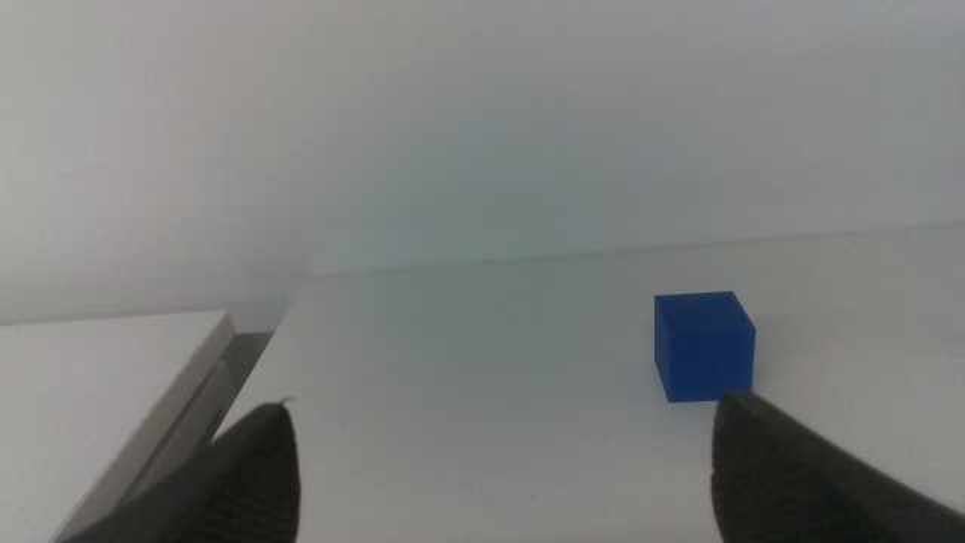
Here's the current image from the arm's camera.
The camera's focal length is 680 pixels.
Looking at this photo, what's the depth of the blue cube?
a) 14.7cm
b) 65.5cm
c) 24.2cm
d) 39.9cm
Answer: d
narrower than 3cm, the blue cube?
a) No
b) Yes
Answer: a
